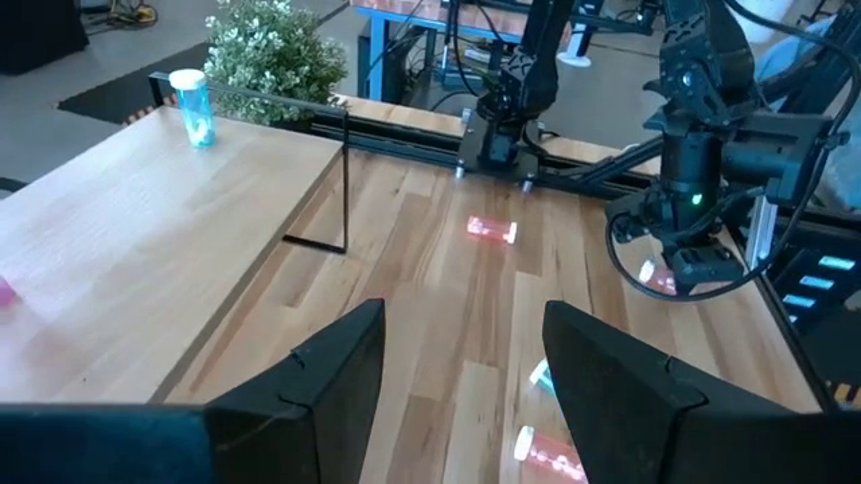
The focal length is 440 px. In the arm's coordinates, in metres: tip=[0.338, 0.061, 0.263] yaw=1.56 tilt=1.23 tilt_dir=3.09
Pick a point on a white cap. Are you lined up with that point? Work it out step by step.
White cap: at (186, 78)
Going straight down, the gripper lands: below the image
Error right in the image: about -0.213 m
Error up in the image: about 0.295 m
Image right, in the arm's axes = (cos(yaw), sin(yaw)) = (cos(1.56), sin(1.56)) = (0.011, 1.000)
Image up, in the arm's axes = (-sin(yaw), cos(yaw)) = (-1.000, 0.011)
Move = error right * image right + error up * image up = -0.213 * (0.011, 1.000) + 0.295 * (-1.000, 0.011) = (-0.297, -0.210) m
New position = tip + move = (0.338, 0.061) + (-0.297, -0.210) = (0.041, -0.149) m
Distance to move = sqrt((-0.297)^2 + (-0.210)^2) = 0.364 m
Lined up (within 0.02 m)? 0.364 >= 0.02, so no
